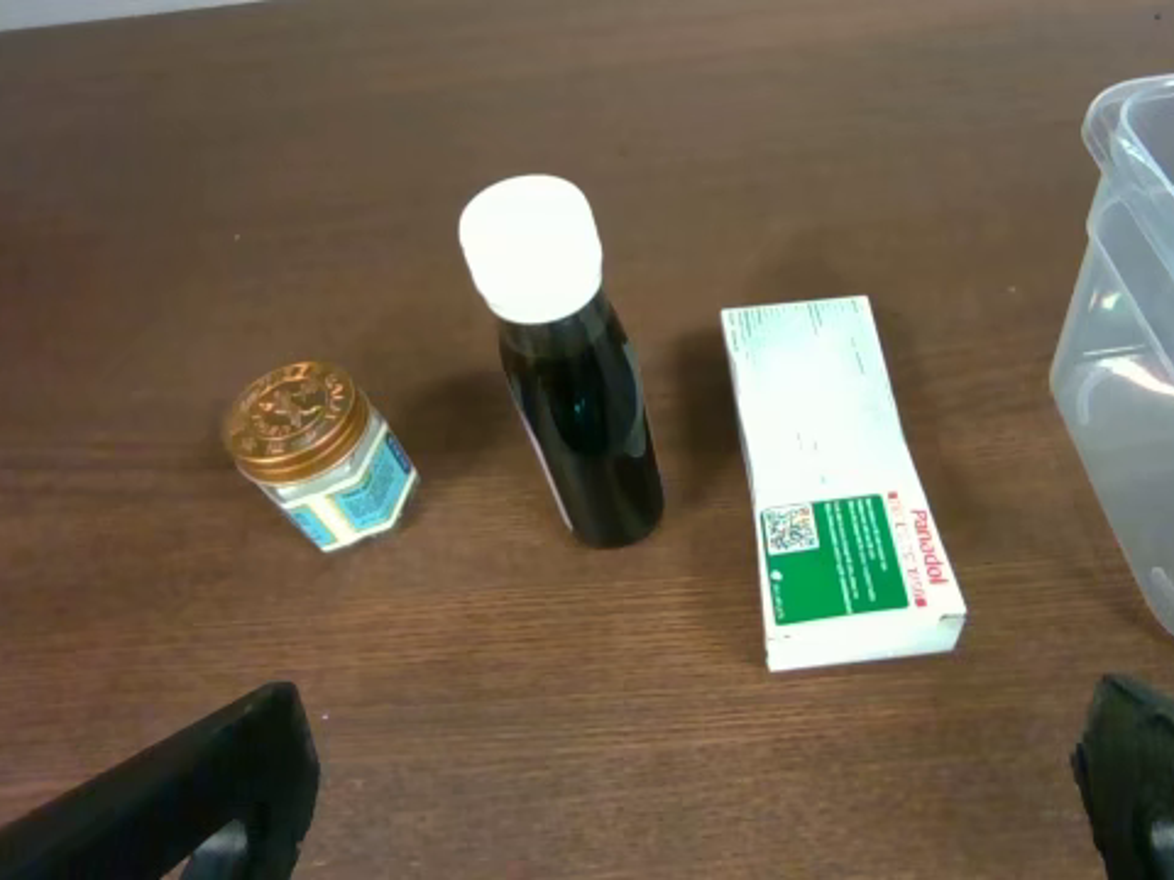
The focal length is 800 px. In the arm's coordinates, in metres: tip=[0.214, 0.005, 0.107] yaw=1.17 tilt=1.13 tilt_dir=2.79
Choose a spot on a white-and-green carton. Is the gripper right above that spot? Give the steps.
White-and-green carton: pixel (862, 595)
Spot straight below the gripper: below the picture
Error right in the picture ≈ 0.033 m
Error up in the picture ≈ 0.063 m
Picture right, in the arm's axes = (cos(yaw), sin(yaw)) = (cos(1.17), sin(1.17)) = (0.390, 0.921)
Picture up, in the arm's axes = (-sin(yaw), cos(yaw)) = (-0.921, 0.390)
Move = error right × picture right + error up × picture up = 0.033 × (0.390, 0.921) + 0.063 × (-0.921, 0.390) = (-0.045, 0.055) m
Target = tip + move = (0.214, 0.005) + (-0.045, 0.055) = (0.169, 0.060) m
Distance to move = √((-0.045)² + 0.055²) = 0.071 m
Lined up (within 0.02 m)? 0.071 ≥ 0.02, so no
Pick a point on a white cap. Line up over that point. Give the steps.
White cap: pixel (524, 228)
Spot straight below the gripper: below the picture
Error right in the picture ≈ -0.041 m
Error up in the picture ≈ 0.112 m
Picture right, in the arm's axes = (cos(yaw), sin(yaw)) = (cos(1.17), sin(1.17)) = (0.390, 0.921)
Picture up, in the arm's axes = (-sin(yaw), cos(yaw)) = (-0.921, 0.390)
Move = error right × picture right + error up × picture up = -0.041 × (0.390, 0.921) + 0.112 × (-0.921, 0.390) = (-0.119, 0.006) m
Target = tip + move = (0.214, 0.005) + (-0.119, 0.006) = (0.095, 0.011) m
Distance to move = √((-0.119)² + 0.006²) = 0.119 m
Lined up already (within 0.02 m)? 0.119 ≥ 0.02, so no
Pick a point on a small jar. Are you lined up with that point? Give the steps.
Small jar: pixel (306, 438)
Spot straight below the gripper: below the picture
Error right in the picture ≈ -0.119 m
Error up in the picture ≈ 0.106 m
Picture right, in the arm's axes = (cos(yaw), sin(yaw)) = (cos(1.17), sin(1.17)) = (0.390, 0.921)
Picture up, in the arm's axes = (-sin(yaw), cos(yaw)) = (-0.921, 0.390)
Move = error right × picture right + error up × picture up = -0.119 × (0.390, 0.921) + 0.106 × (-0.921, 0.390) = (-0.144, -0.068) m
Target = tip + move = (0.214, 0.005) + (-0.144, -0.068) = (0.070, -0.063) m
Distance to move = √((-0.144)² + (-0.068)²) = 0.159 m
Lined up (within 0.02 m)? 0.159 ≥ 0.02, so no
